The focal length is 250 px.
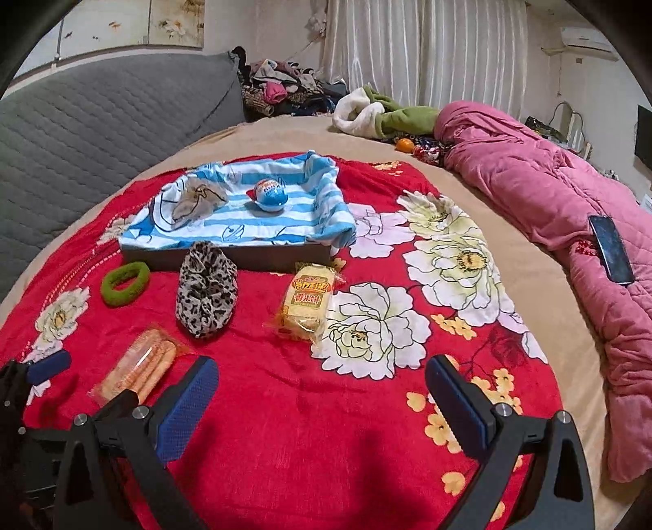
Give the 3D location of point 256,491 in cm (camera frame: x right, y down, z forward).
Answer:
(-4.3, 13.0, 11.4)

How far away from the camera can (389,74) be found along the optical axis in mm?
1708

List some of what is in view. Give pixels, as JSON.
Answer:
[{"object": "dark phone", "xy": [611, 249]}, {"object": "pink quilt", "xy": [550, 184]}]

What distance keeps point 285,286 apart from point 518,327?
10.10 inches

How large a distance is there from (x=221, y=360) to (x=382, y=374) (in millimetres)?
133

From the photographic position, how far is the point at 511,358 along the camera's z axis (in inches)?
6.94

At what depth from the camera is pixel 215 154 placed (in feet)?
2.297

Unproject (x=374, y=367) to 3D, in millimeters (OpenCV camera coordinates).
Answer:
(41, 66, 191)

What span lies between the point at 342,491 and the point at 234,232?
335 mm

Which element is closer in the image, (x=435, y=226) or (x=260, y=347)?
(x=260, y=347)

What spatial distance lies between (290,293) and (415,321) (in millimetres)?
117

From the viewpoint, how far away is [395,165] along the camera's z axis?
53.2 cm

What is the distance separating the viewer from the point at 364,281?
10.37 inches

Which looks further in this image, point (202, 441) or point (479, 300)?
point (479, 300)

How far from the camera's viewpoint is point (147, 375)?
0.508 feet

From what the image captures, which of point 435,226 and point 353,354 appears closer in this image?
point 353,354

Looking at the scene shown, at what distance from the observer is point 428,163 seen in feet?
2.132

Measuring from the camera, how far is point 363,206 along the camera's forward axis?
15.86 inches
